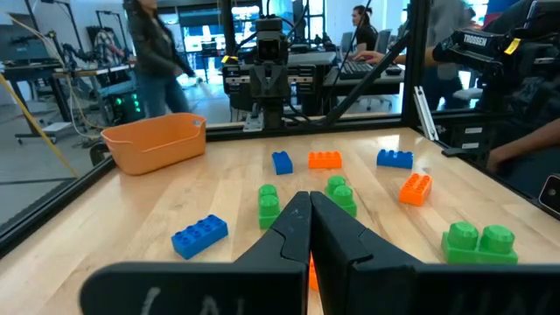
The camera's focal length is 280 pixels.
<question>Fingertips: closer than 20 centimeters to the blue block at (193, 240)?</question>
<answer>No</answer>
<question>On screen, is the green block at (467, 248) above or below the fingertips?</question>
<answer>Below</answer>
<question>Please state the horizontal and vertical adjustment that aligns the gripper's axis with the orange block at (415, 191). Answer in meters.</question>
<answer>Right by 0.181 meters; down by 0.126 meters</answer>
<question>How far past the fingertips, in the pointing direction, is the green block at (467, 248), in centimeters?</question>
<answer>Around 15.2 centimeters</answer>
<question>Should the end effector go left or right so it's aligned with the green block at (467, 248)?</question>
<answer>Right</answer>
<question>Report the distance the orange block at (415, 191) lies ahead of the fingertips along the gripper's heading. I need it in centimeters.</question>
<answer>Around 27.3 centimeters</answer>
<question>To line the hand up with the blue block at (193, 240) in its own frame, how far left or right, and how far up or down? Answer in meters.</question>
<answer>Left by 0.118 meters; down by 0.151 meters</answer>
